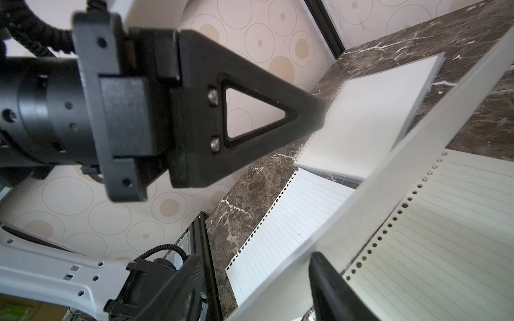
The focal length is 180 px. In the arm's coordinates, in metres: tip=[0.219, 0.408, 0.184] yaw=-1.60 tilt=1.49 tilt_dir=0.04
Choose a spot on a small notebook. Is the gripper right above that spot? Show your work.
Small notebook: pixel (311, 196)
Spot straight below the gripper: (256, 261)
Offset right in the picture ≈ -0.016 m (measured in the arm's xy plane; from this camera angle, the point appears right of the landing spot)
Offset up in the picture ≈ 0.189 m
Picture right, in the arm's axes = (cos(yaw), sin(yaw)) = (cos(-1.60), sin(-1.60)) = (-0.029, -1.000)
Picture up, in the arm's axes = (-sin(yaw), cos(yaw)) = (1.000, -0.029)
Move = offset right × picture right + offset up × picture up = -0.016 × (-0.029, -1.000) + 0.189 × (1.000, -0.029) = (0.189, 0.011) m
Target = tip + move = (0.219, 0.408) + (0.189, 0.011) = (0.408, 0.419) m
Length of the move = √(0.189² + 0.011²) = 0.189 m
Lined up (within 0.02 m)? 0.189 ≥ 0.02, so no
